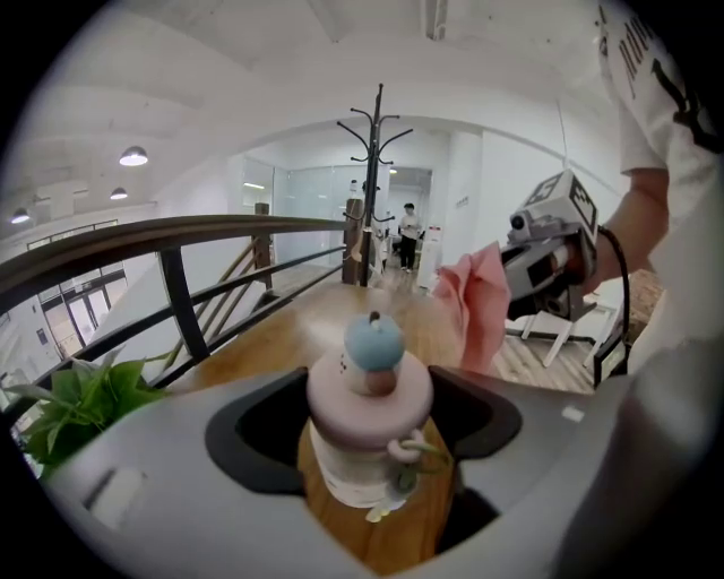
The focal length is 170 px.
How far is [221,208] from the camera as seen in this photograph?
236.6 cm

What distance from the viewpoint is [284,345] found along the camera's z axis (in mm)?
358

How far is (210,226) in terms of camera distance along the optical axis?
381mm

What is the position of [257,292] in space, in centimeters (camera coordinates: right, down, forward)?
(-155.4, 6.7, 220.7)

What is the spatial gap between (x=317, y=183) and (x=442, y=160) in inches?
106.67

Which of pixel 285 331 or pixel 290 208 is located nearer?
pixel 285 331

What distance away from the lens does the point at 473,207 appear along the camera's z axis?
1526mm

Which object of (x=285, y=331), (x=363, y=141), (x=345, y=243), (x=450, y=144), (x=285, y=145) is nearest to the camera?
(x=285, y=331)

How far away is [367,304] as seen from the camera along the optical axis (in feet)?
1.910

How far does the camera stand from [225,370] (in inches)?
10.24

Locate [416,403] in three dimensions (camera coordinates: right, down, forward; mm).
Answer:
(22, 51, 65)

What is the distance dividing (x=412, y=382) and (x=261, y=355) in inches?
14.18

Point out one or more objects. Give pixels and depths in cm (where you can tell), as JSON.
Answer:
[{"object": "tall black coat stand", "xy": [376, 171], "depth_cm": 77.5}, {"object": "white ceiling", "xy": [227, 69]}]

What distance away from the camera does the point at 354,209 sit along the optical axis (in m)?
1.684

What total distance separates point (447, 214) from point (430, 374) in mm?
3311

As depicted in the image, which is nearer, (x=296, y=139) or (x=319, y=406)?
(x=319, y=406)

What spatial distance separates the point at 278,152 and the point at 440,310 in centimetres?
451.5

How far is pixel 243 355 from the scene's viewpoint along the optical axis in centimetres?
30.6
